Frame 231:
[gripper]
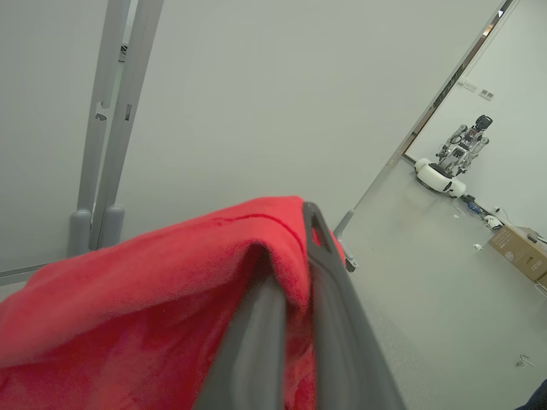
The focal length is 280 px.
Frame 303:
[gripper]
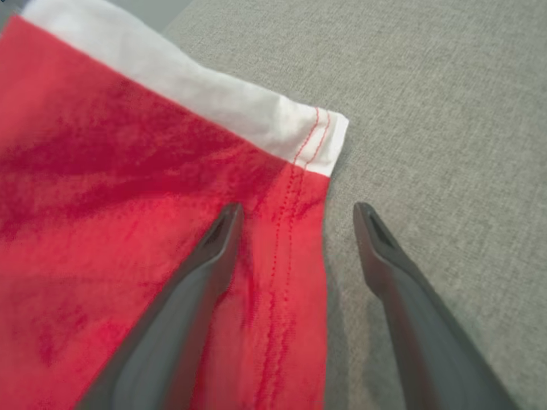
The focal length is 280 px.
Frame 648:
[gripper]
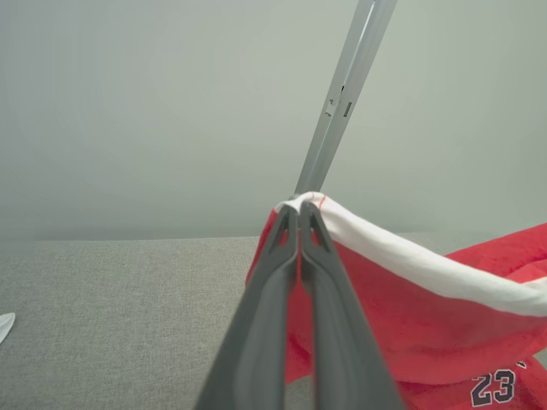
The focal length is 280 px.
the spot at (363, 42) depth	53 cm.
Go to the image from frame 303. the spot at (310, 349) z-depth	10 cm.
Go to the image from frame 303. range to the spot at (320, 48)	16 cm.
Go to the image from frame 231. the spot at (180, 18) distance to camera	50 cm.
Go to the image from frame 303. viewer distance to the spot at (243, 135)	10 cm.
